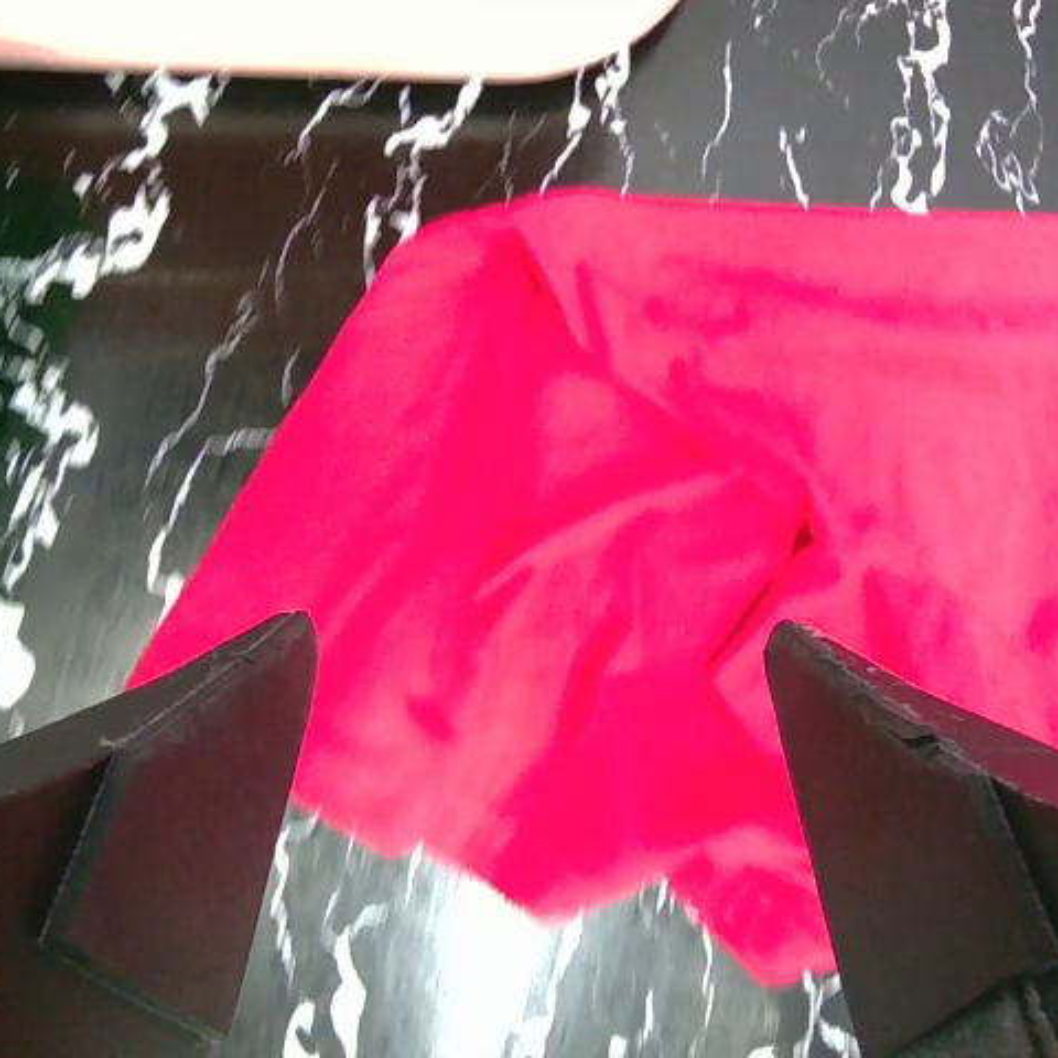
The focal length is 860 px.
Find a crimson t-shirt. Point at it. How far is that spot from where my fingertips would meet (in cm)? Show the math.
Where the fingertips would meet: at (541, 649), depth ≈ 14.9 cm
Crimson t-shirt: at (726, 441), depth ≈ 31.1 cm
Ahead = object depth − fingertip depth = 31.1 − 14.9 = 16.2 cm
Right of the fingertips ≈ 6.5 cm
Down from the fingertips ≈ -5.4 cm
Total distance = √(ahead² + right² + down²) = √(16.2² + 6.5² + (-5.4)²) = 18.3 cm
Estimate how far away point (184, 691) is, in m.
0.107
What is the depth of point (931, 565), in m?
0.334
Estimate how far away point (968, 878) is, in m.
0.081
